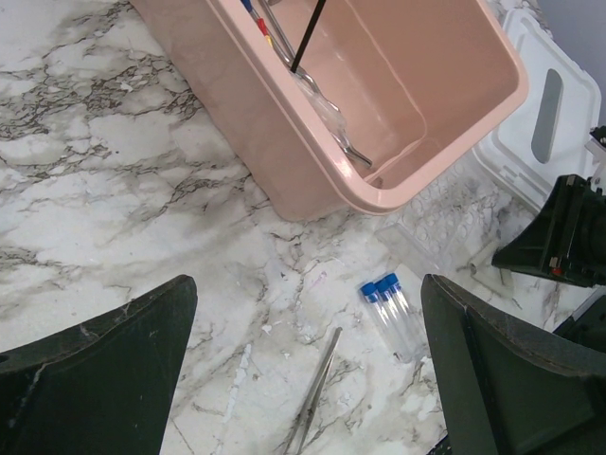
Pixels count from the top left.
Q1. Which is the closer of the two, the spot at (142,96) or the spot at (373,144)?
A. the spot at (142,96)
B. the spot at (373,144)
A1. A. the spot at (142,96)

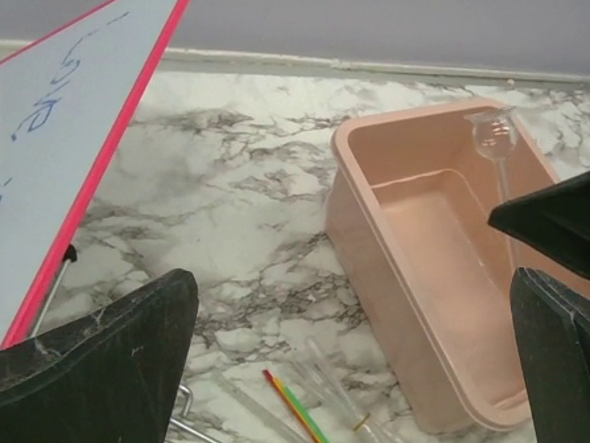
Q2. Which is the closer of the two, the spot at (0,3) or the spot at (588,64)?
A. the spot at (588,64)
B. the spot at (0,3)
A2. B. the spot at (0,3)

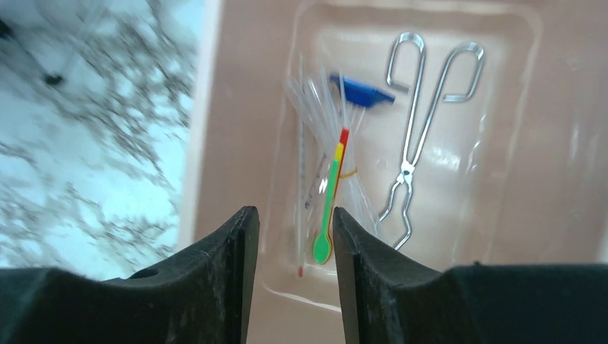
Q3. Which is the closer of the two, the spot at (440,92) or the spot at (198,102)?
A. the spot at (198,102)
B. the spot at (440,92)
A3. A. the spot at (198,102)

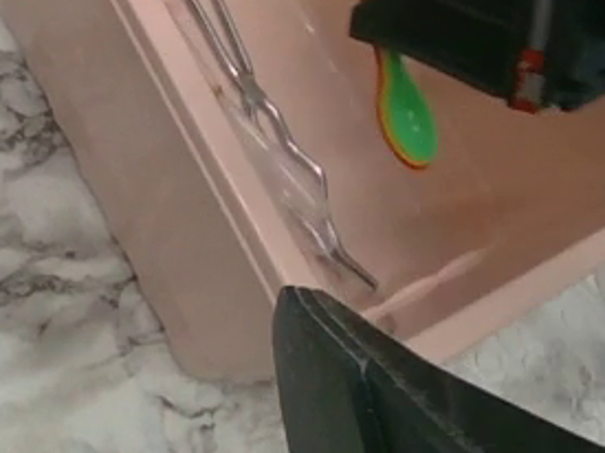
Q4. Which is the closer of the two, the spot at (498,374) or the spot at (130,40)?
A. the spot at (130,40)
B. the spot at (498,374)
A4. A. the spot at (130,40)

